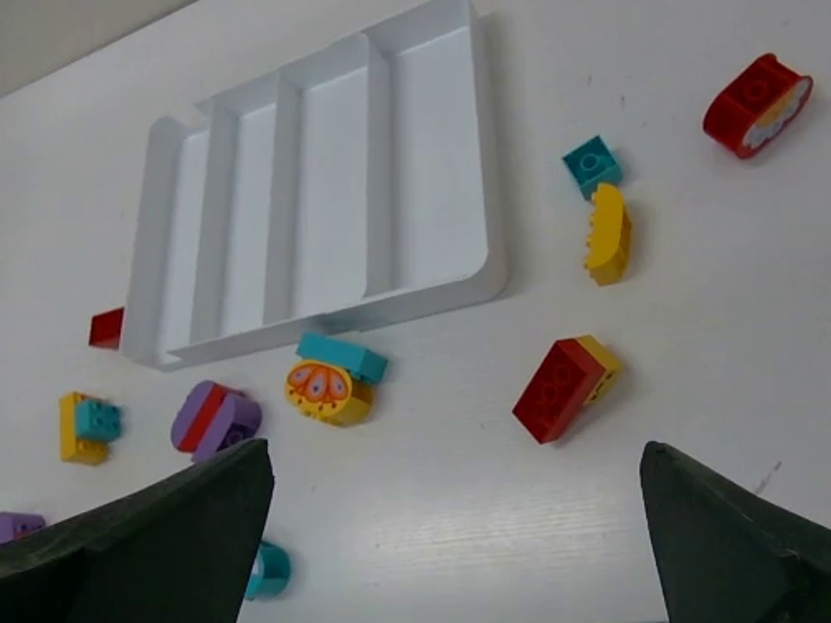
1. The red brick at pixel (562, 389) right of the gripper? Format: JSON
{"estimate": true}
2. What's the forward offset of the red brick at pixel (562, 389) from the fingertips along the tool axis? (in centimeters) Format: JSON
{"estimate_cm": 17.8}
